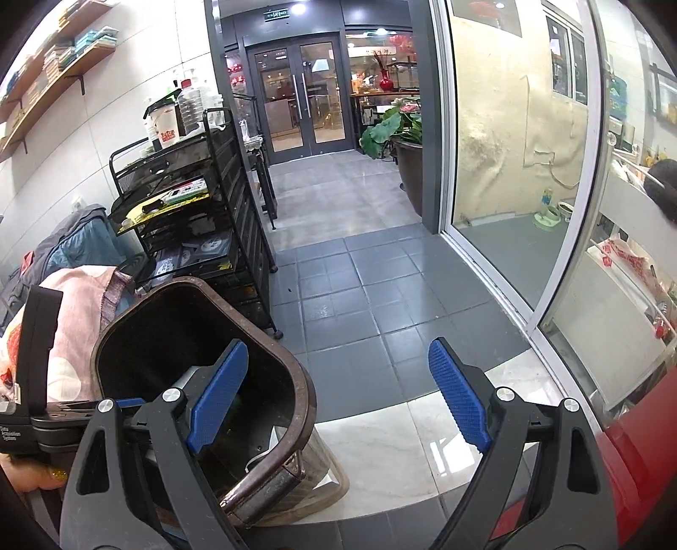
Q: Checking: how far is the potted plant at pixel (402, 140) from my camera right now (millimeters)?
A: 1678 millimeters
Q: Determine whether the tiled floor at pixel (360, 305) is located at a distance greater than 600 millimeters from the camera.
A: Yes
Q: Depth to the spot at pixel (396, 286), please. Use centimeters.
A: 120.7 centimeters
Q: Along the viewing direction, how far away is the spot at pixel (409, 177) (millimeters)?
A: 1789 millimeters
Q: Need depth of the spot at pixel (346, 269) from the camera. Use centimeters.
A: 135.8 centimeters
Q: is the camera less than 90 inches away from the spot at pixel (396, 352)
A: Yes
